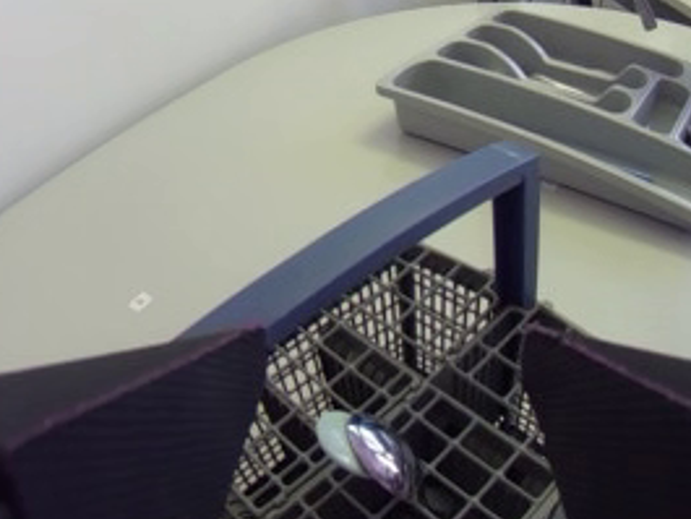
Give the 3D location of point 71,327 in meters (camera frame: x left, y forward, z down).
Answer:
(0.228, 0.455, 0.061)

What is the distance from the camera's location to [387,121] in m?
0.632

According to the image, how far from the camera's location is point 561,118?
1.783ft

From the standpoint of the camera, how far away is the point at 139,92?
28.05 inches

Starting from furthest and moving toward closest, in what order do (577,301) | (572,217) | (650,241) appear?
1. (572,217)
2. (650,241)
3. (577,301)

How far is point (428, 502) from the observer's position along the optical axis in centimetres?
21.5

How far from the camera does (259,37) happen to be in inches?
33.07

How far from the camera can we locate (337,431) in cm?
19.3

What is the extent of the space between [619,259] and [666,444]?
16.70 inches

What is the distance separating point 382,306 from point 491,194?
0.103 meters

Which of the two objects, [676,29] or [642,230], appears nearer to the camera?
[642,230]

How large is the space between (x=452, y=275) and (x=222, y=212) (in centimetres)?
31.1

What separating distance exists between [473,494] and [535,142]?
0.350 m

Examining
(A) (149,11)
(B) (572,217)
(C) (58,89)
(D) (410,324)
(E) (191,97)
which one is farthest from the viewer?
(E) (191,97)

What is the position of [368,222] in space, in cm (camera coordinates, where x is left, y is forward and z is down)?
(-0.7, 17.3, -1.1)

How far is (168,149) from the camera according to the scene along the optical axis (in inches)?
25.31

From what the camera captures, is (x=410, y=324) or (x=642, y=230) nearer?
(x=410, y=324)

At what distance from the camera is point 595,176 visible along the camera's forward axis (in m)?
0.466

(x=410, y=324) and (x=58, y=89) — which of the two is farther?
(x=58, y=89)

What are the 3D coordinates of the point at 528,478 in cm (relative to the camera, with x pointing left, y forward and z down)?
(-7.0, 21.5, 8.8)

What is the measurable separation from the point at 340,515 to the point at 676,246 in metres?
0.377

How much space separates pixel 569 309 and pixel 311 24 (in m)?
0.695

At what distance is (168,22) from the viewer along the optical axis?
70.3 cm
